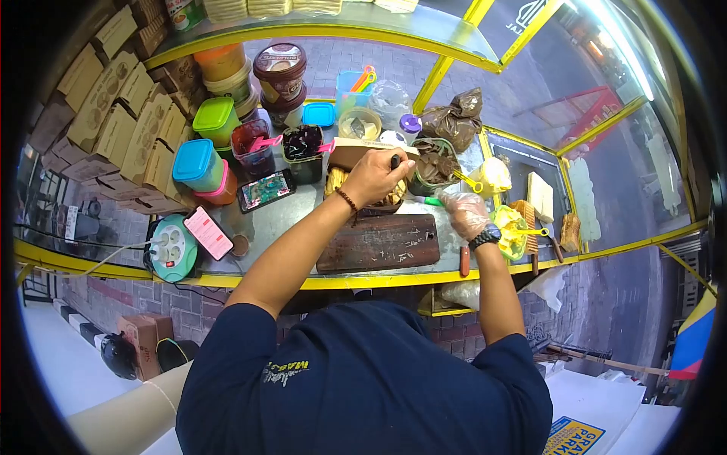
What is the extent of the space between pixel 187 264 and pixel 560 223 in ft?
4.648

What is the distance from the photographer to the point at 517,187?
31.45 inches

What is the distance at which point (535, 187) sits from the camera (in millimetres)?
785

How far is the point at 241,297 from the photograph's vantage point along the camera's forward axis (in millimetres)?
281

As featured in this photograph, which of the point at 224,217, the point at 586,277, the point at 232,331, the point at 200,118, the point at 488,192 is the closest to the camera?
the point at 232,331

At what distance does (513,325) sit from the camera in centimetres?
35.6

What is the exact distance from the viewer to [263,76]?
39.8 centimetres

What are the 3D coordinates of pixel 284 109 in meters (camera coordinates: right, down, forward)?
(-0.233, -0.332, 0.536)

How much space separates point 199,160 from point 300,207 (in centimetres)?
29.7

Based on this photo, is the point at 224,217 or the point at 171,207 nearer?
the point at 171,207

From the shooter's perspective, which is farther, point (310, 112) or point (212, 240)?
point (310, 112)

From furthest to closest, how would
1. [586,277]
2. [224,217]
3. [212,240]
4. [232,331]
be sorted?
[586,277], [224,217], [212,240], [232,331]

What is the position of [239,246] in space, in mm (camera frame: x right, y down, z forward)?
(-335, 35, 530)

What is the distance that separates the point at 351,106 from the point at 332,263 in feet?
1.474

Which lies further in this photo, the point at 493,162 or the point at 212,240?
the point at 493,162

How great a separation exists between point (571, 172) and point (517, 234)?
73.0 centimetres

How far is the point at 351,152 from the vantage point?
0.515m

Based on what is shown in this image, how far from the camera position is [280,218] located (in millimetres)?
588

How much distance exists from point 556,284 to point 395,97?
3.870 ft

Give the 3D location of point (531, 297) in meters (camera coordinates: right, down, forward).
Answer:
(1.361, 0.544, 1.569)

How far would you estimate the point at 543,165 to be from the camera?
0.871m

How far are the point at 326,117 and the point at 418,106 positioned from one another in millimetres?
306

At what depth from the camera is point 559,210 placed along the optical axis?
0.844m
